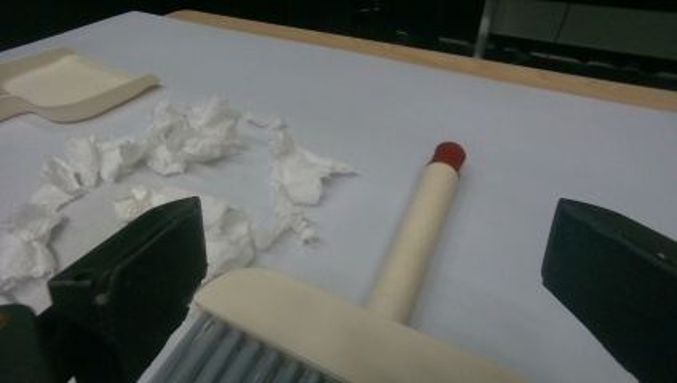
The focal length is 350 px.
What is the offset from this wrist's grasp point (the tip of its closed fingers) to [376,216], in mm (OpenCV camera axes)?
(15, 9, 109)

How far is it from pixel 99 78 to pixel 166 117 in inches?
6.79

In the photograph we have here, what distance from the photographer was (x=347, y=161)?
0.862ft

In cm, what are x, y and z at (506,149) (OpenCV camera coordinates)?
(13.1, -3.3, 26.9)

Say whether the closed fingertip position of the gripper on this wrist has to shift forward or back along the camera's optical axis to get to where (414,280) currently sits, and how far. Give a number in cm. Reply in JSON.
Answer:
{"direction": "forward", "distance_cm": 6.3}

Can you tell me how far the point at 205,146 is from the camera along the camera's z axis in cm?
25.7

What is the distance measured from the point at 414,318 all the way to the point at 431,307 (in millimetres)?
12

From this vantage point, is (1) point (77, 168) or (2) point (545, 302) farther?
(1) point (77, 168)

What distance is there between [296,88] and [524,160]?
222mm

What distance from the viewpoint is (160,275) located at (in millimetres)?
68

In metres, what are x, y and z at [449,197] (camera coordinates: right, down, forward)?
(0.070, 0.004, 0.217)

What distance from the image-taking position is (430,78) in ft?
1.190

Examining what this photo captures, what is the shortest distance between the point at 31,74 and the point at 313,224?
1.362ft

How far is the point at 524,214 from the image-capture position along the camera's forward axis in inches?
8.59

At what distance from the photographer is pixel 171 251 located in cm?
7.2

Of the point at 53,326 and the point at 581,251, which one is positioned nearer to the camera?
the point at 53,326

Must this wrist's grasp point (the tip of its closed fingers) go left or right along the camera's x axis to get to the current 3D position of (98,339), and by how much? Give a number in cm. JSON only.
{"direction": "left", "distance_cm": 4.8}

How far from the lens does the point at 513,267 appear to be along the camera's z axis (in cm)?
19.0

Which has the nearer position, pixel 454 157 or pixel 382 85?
pixel 454 157

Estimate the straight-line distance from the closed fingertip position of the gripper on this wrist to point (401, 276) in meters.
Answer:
0.077

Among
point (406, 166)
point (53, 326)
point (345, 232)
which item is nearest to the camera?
point (53, 326)

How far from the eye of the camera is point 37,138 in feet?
0.991

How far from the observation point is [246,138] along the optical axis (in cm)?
29.1

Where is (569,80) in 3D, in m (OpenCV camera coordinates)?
(0.263, -0.126, 0.392)

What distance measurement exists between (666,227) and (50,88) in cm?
55.0

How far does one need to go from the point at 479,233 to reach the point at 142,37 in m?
0.519

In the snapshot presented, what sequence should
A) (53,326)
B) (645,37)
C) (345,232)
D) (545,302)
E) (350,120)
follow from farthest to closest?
(645,37), (350,120), (345,232), (545,302), (53,326)
